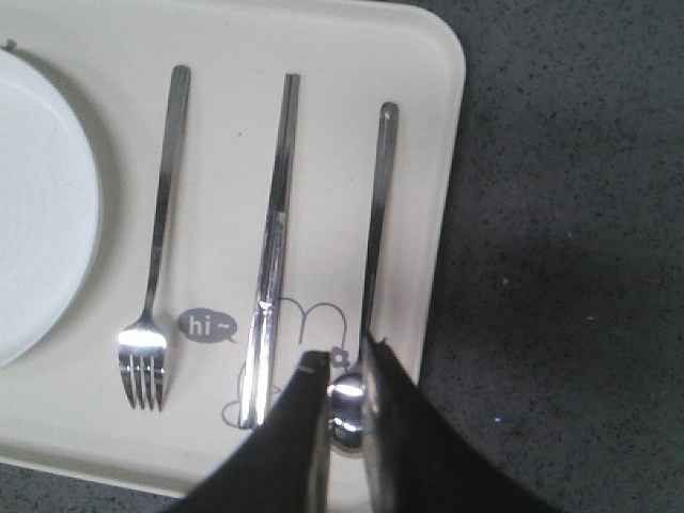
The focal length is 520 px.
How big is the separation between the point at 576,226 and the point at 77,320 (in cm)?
26.7

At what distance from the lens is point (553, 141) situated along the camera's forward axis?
0.903 ft

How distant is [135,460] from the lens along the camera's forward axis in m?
0.279

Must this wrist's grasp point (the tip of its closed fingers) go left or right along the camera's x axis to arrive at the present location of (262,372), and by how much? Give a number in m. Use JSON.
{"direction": "left", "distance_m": 0.043}

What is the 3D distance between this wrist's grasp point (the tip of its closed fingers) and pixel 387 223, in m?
0.168

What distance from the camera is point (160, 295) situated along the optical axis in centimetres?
28.3

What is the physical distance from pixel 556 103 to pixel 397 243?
0.110 metres

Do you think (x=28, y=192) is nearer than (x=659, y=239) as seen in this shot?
No

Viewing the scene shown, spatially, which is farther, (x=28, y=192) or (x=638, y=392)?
(x=28, y=192)

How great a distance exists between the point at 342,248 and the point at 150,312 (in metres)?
0.107

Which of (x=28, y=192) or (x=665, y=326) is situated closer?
(x=665, y=326)

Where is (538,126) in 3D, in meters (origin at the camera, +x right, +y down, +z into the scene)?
(0.104, -0.061, 0.276)

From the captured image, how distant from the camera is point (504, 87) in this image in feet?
0.914

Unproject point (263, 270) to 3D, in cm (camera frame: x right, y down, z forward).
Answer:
(-4.0, 1.4, 27.9)

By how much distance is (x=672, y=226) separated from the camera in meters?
0.268

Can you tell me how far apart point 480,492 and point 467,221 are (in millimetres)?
222

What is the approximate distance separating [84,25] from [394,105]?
0.177 metres

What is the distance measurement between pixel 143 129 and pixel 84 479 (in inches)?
7.37

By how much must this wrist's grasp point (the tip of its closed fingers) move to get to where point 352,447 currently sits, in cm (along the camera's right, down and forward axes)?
(0.4, 7.2, 15.4)

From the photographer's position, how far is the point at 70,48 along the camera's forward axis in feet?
0.961

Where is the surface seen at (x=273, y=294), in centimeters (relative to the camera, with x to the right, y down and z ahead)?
(-3.5, 2.7, 27.8)

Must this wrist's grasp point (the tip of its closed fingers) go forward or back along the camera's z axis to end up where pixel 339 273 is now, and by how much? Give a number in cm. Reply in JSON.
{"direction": "forward", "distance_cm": 16.1}

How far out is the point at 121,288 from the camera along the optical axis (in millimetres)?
284

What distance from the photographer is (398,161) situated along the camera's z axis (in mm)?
278

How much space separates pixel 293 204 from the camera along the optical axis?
0.923 ft
